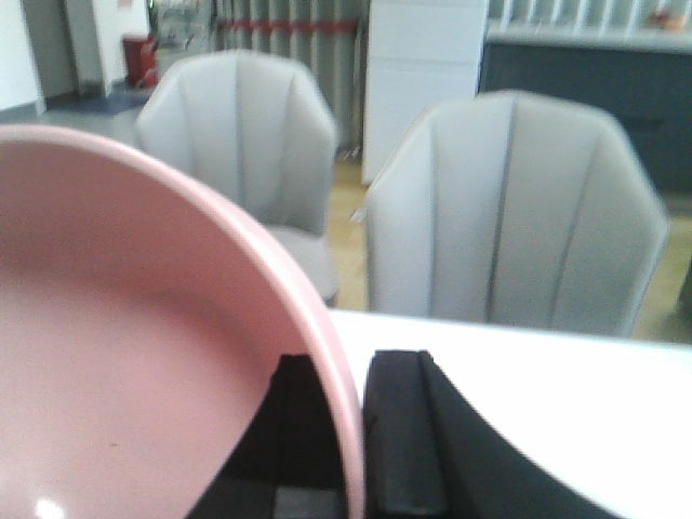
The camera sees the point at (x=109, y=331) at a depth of 149 millimetres.
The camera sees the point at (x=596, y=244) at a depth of 895 millimetres.
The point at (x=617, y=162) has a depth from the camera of 877 millimetres.
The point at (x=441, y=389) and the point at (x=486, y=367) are 446 millimetres apart.
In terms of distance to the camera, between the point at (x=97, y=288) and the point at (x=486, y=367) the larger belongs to the point at (x=486, y=367).
